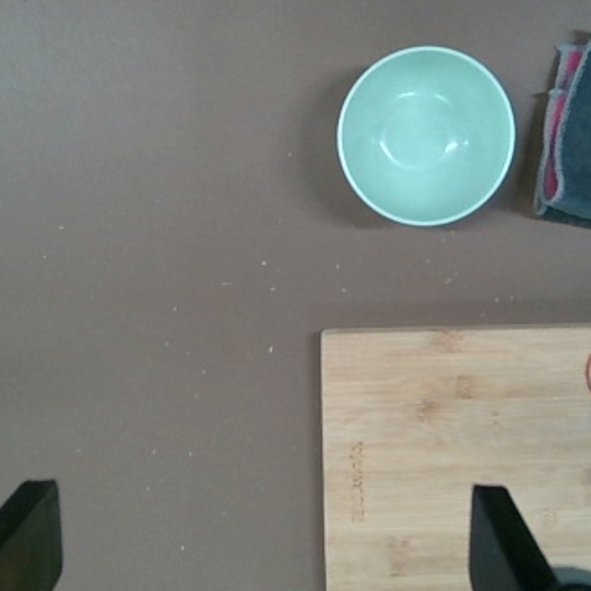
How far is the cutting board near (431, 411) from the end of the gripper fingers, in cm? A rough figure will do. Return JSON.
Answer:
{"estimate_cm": 39}
